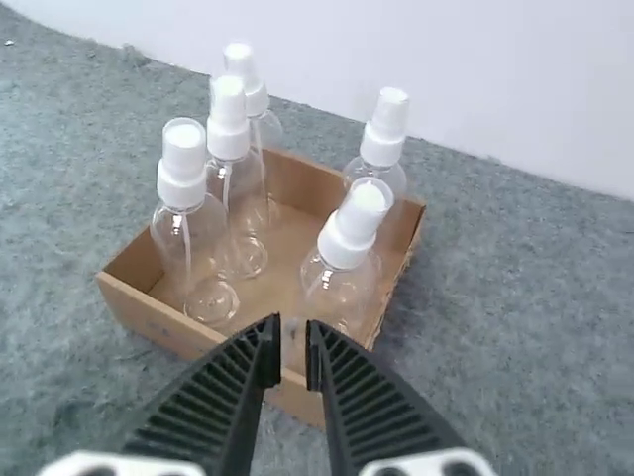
**Between the point at (526,416) and the point at (410,48), which is further from where the shot was taken?**
point at (410,48)

**Between the point at (352,440) and the point at (536,352), which is further from where the shot was taken?**
point at (536,352)

**Between the point at (580,412) and the point at (419,283), which is further from where the shot was taken?**
point at (419,283)

